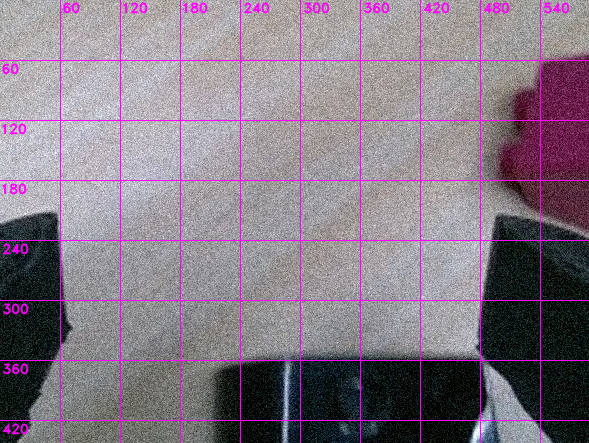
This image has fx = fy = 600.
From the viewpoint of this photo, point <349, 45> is 15.8 centimeters away.
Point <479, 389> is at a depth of 9.4 centimeters.
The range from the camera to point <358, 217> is 14.0 centimeters.
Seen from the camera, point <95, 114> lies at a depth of 14.1 centimeters.
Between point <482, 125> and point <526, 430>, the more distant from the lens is point <482, 125>.
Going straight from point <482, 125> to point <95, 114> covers 9.5 centimeters.
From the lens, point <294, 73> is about 15.3 centimeters away.
